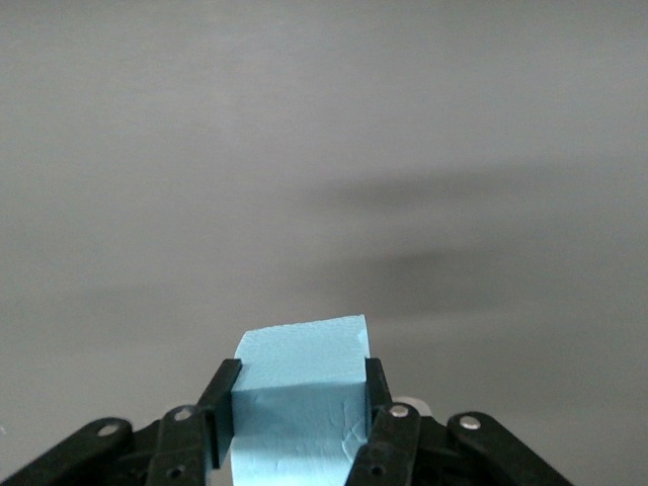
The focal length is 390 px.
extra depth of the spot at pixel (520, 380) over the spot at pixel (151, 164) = 3 inches
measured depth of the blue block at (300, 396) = 5 inches
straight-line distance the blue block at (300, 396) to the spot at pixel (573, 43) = 16 inches
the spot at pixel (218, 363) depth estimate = 19 inches
